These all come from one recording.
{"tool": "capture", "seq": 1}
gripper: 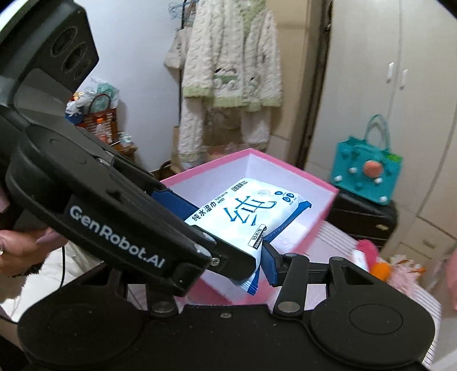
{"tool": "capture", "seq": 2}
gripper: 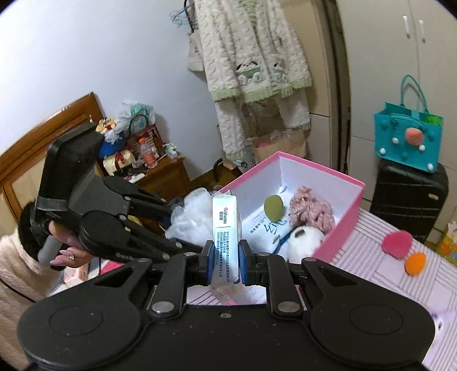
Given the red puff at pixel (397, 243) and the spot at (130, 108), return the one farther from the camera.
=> spot at (130, 108)
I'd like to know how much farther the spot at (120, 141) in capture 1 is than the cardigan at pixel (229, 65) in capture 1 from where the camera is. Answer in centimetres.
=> 20.8
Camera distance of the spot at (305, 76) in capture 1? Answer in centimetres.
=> 97.2
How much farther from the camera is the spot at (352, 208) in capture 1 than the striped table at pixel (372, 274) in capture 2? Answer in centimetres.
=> 49.3
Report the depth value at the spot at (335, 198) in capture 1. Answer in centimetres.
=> 80.6
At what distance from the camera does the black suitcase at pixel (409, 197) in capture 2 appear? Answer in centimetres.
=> 61.5
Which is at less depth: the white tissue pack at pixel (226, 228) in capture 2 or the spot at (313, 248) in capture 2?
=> white tissue pack at pixel (226, 228) in capture 2
